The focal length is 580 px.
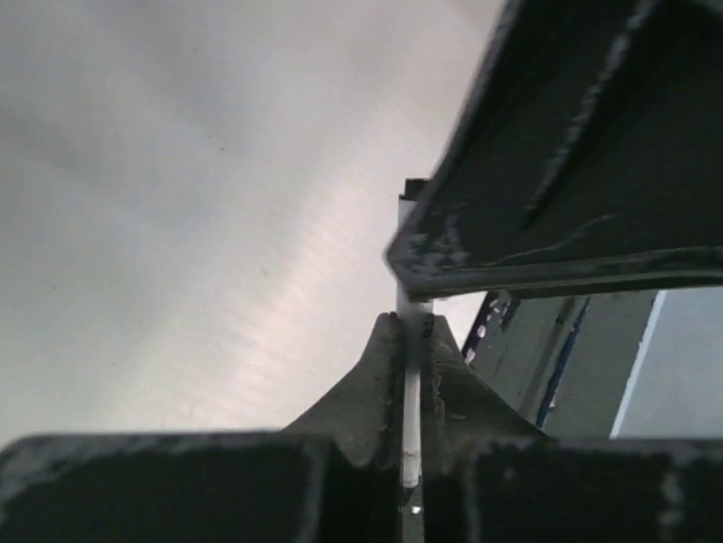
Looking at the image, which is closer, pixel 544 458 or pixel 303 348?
pixel 544 458

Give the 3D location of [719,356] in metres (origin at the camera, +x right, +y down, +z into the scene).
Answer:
(0.253, 0.060, 0.384)

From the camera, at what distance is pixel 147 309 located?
193mm

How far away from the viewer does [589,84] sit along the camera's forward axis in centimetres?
9.6

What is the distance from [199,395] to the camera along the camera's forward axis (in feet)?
0.666

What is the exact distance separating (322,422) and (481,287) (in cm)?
4.7

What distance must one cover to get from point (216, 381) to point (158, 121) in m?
0.088

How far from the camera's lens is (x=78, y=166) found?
0.181 meters

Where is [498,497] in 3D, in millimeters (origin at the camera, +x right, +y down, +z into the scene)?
(8, 13, 32)

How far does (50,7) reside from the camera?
0.175 metres

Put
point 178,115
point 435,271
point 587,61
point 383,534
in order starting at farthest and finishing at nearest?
1. point 178,115
2. point 435,271
3. point 587,61
4. point 383,534

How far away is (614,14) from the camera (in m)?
0.092

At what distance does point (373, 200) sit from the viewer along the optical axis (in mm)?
235

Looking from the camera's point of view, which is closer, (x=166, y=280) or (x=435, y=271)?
(x=435, y=271)

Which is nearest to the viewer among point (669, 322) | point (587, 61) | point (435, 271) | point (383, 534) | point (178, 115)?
point (383, 534)

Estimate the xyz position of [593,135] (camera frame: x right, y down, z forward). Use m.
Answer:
(0.040, -0.023, 0.095)

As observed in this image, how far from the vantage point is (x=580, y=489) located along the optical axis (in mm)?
32

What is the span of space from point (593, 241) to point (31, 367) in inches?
6.32

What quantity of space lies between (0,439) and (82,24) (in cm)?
12.3

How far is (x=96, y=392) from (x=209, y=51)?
11.6 centimetres

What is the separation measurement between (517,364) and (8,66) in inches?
9.06

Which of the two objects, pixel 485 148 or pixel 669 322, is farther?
pixel 669 322

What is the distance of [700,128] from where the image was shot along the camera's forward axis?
0.083m
